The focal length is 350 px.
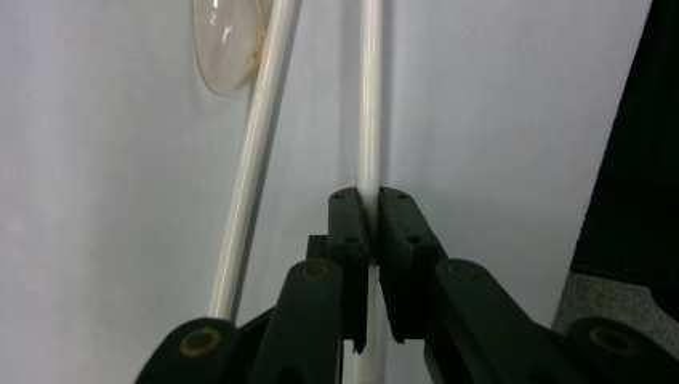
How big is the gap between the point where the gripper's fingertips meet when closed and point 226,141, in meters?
0.052

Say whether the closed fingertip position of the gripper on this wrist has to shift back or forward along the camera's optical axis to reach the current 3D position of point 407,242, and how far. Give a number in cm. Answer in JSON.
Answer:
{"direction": "back", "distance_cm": 4.1}

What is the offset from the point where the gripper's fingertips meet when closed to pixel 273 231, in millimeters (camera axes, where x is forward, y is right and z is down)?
(4, -32, 6)

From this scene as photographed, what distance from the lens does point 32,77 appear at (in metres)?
0.116

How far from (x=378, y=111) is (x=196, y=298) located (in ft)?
0.300

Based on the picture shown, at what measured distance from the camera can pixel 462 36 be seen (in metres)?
0.101

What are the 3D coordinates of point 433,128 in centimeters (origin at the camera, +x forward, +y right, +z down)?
(10.7, 2.9, -2.0)

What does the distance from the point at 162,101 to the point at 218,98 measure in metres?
0.019

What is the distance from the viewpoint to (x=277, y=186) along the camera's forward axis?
0.375 feet

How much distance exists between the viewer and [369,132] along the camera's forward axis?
10.7cm

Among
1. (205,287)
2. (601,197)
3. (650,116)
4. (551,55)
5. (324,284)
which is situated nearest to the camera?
(324,284)

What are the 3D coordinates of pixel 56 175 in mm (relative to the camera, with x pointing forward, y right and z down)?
(121, -99, -6)

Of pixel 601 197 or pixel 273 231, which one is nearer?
pixel 273 231

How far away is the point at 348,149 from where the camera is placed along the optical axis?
0.110 metres

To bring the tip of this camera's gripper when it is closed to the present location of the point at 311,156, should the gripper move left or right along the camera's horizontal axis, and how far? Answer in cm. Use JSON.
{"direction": "left", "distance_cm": 1.8}

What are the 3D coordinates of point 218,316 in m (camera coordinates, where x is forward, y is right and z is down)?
(0.122, -0.042, 0.043)

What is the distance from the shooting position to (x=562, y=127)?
10.4cm

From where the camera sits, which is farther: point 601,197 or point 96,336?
point 601,197

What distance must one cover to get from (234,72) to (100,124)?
51mm

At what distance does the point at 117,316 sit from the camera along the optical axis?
0.129 meters

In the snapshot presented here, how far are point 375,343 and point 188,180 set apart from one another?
81 millimetres

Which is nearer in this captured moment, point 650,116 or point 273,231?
point 273,231

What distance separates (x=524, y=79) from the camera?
0.102 meters

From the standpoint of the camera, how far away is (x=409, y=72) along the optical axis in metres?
0.105

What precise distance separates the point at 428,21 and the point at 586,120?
0.183 ft

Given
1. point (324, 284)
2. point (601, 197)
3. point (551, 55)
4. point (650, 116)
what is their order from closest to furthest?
point (324, 284), point (551, 55), point (650, 116), point (601, 197)

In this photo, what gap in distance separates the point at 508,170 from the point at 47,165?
0.510 ft
